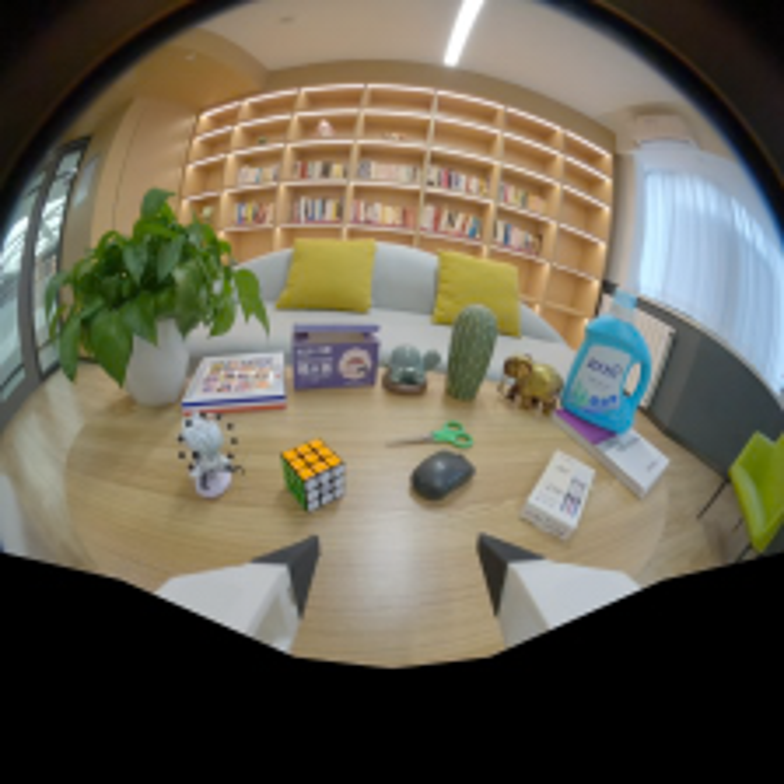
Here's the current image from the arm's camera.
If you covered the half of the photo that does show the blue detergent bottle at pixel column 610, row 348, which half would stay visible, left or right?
Left.
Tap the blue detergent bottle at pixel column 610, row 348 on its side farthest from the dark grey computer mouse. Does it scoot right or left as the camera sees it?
Left.
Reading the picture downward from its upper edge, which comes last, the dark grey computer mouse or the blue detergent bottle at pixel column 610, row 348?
The dark grey computer mouse.
